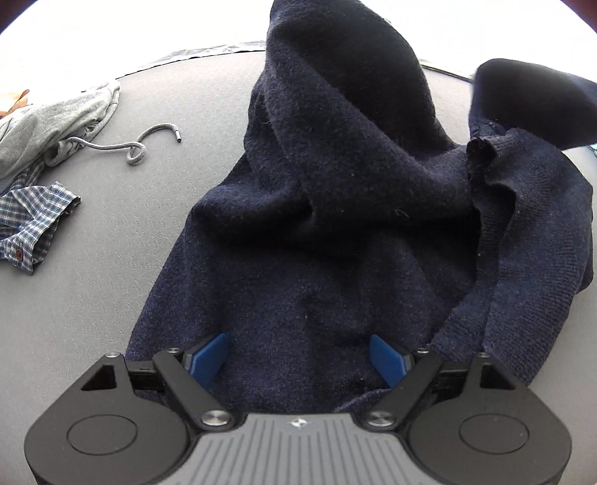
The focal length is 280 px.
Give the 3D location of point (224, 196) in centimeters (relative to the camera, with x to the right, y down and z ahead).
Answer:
(-4.2, -4.4, 15.4)

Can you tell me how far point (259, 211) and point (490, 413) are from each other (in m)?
0.138

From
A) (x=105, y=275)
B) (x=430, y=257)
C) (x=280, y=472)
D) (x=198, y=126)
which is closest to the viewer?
(x=280, y=472)

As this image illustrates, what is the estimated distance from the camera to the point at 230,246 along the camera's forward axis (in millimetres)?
160

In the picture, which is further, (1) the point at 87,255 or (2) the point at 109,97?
(2) the point at 109,97

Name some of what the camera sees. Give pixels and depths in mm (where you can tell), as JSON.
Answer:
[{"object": "blue checked shirt", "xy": [34, 219]}, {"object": "loose drawstring", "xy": [137, 147], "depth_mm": 256}, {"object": "grey hooded garment", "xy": [48, 127]}, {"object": "grey table", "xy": [111, 243], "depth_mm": 197}, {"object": "ribbed sleeve", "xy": [522, 243]}, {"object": "navy knitted sweater", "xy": [316, 224], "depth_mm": 146}]

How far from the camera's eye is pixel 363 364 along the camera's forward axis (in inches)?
5.24

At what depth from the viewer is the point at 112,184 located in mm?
232

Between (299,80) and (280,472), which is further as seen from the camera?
(299,80)

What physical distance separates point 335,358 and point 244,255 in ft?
0.250

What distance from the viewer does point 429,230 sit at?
0.156 metres

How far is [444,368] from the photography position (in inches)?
3.28

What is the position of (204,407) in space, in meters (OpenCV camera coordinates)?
(-0.025, 0.036, 0.065)

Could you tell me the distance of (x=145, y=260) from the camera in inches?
7.43

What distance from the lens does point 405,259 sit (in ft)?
0.462

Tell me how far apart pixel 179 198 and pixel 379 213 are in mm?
167

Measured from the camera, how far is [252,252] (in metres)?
0.160

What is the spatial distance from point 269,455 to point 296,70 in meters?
0.167
